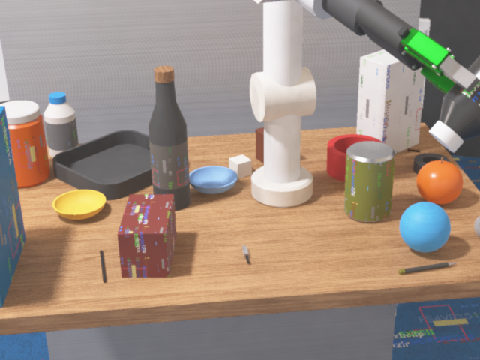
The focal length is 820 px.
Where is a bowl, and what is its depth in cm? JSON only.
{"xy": [213, 179], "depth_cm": 141.4}
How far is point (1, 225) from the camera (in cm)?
110.6
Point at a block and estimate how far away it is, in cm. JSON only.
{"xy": [241, 166], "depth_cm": 141.7}
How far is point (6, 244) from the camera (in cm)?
113.0
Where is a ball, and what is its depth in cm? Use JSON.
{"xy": [424, 226], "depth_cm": 115.7}
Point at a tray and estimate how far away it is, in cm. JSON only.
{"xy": [108, 164], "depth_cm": 147.9}
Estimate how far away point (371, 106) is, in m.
1.46
